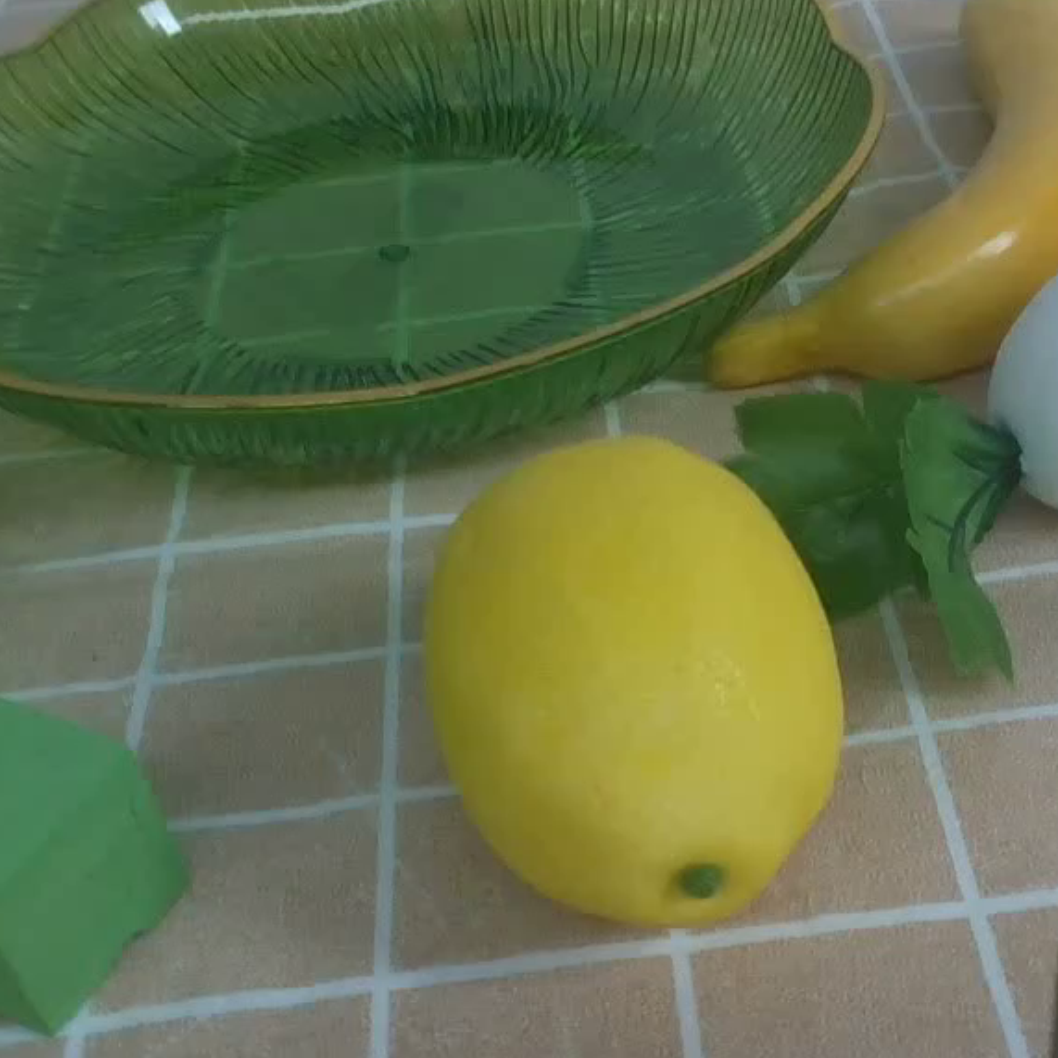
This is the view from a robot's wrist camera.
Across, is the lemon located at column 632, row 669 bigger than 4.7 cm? Yes
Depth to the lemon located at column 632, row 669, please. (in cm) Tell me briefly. About 23.7 cm.
